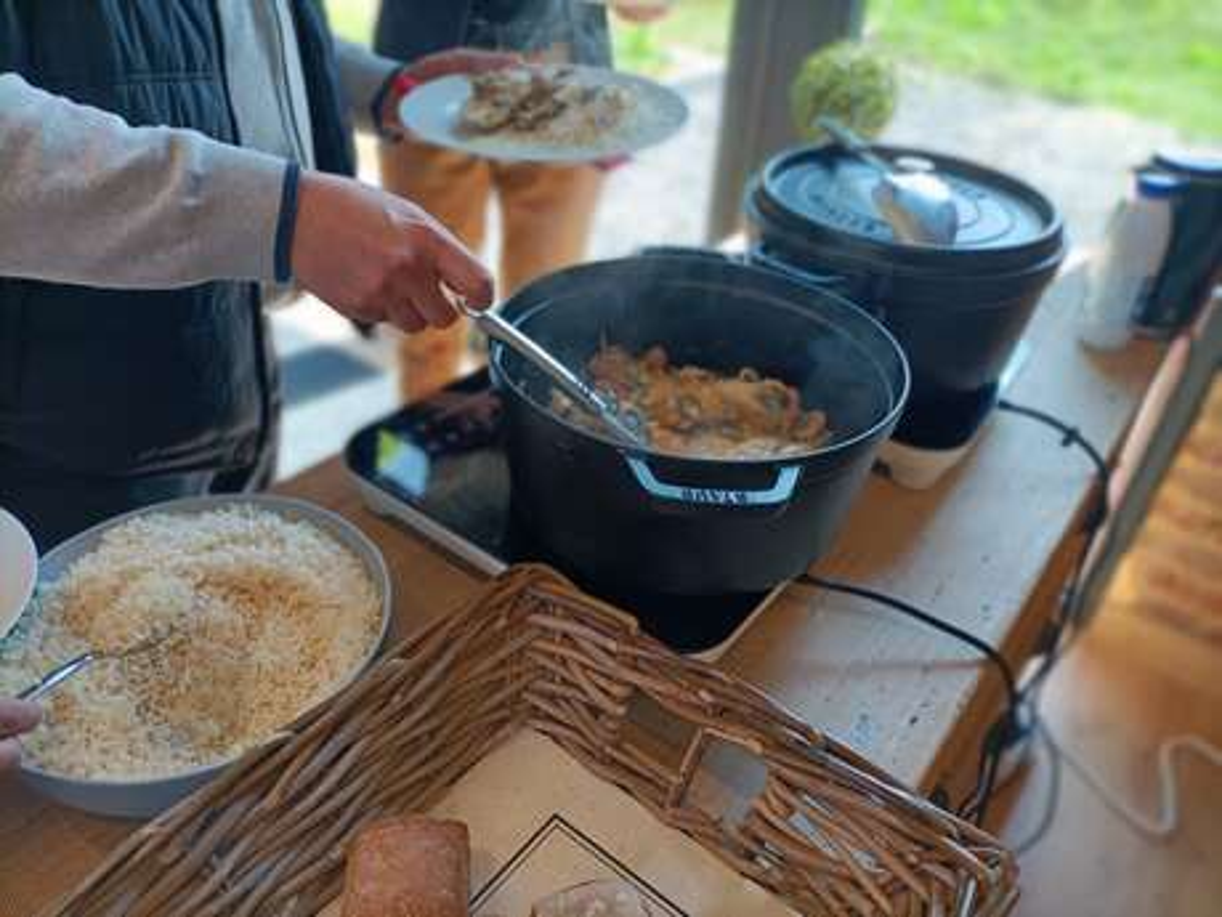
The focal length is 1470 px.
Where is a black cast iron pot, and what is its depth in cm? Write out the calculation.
Position in the image: (668, 490)
Opposite edges: (514, 453), (907, 389)
Span in the image = √((907 − 514)² + (453 − 389)²) = 398 px
Actual span ≈ 28.6 cm
Distance = focal length × actual span ÷ span in the image = 1470 × 28.6 ÷ 398 = 105.6 cm
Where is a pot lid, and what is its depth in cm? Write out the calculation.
Position in the image: (862, 224)
Opposite edges: (761, 184), (1058, 224)
Span in the image = √((1058 − 761)² + (224 − 184)²) = 300 px
Actual span ≈ 26.9 cm
Distance = focal length × actual span ÷ span in the image = 1470 × 26.9 ÷ 300 = 131.8 cm
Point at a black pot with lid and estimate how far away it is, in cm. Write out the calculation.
Position in the image: (917, 280)
Opposite edges: (771, 160), (1016, 344)
Span in the image = √((1016 − 771)² + (344 − 160)²) = 306 px
Actual span ≈ 25.6 cm
Distance = focal length × actual span ÷ span in the image = 1470 × 25.6 ÷ 306 = 123.0 cm
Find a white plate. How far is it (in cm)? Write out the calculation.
Position in the image: (197, 777)
Opposite edges: (70, 806), (312, 503)
Span in the image = √((312 − 70)² + (806 − 503)²) = 388 px
Actual span ≈ 25.0 cm
Distance = focal length × actual span ÷ span in the image = 1470 × 25.0 ÷ 388 = 94.7 cm
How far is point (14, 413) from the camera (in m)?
1.186
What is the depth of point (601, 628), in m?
1.009
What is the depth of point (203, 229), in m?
0.972
